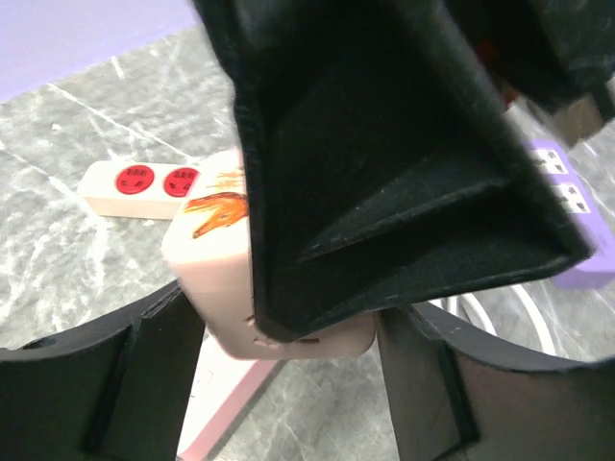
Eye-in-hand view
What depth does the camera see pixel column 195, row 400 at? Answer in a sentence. In camera coordinates, pixel column 195, row 400 has a depth of 23.3 centimeters.
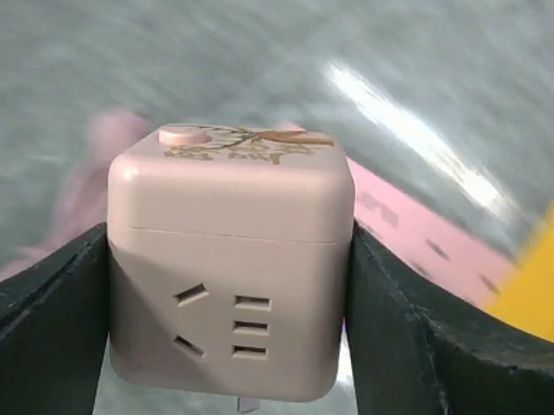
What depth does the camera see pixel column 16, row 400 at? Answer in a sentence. In camera coordinates, pixel column 16, row 400 has a depth of 8.6 centimeters.
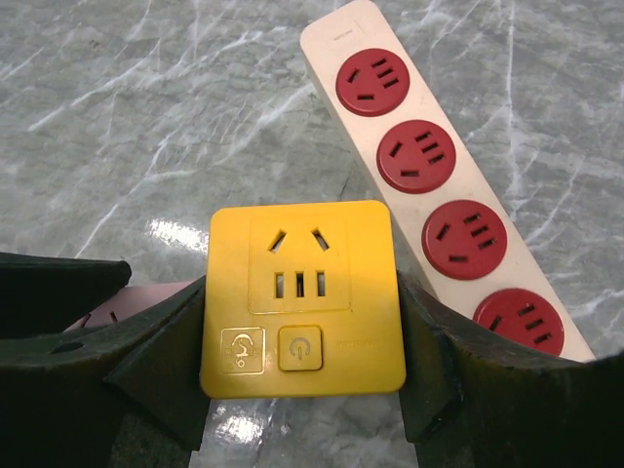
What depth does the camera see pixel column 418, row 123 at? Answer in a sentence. In camera coordinates, pixel column 418, row 123 has a depth of 18.3 centimeters.
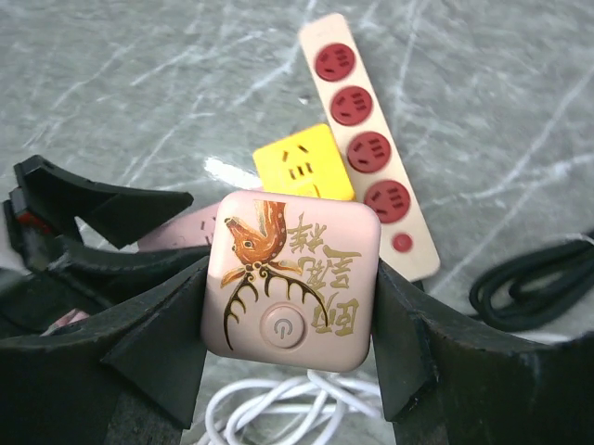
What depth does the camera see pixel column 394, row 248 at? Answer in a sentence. In camera coordinates, pixel column 394, row 248 has a depth of 29.2 centimeters.
